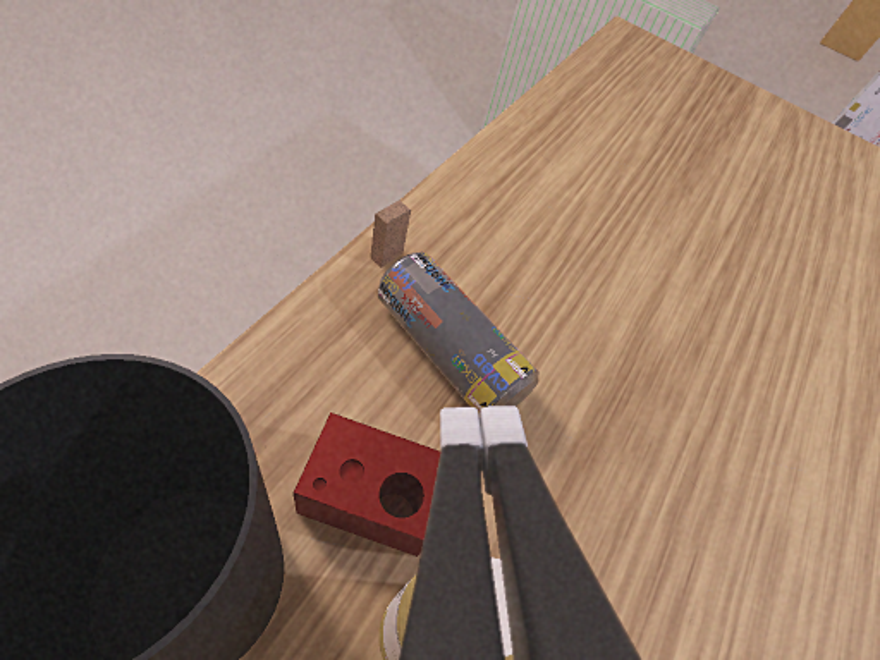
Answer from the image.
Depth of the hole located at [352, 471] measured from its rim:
0.4 centimeters
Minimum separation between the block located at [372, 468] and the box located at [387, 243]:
15.8 centimeters
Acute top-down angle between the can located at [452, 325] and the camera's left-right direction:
50°
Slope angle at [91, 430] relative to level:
90°
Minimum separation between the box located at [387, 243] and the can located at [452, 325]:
3.0 centimeters
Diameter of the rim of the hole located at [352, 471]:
1.4 centimeters
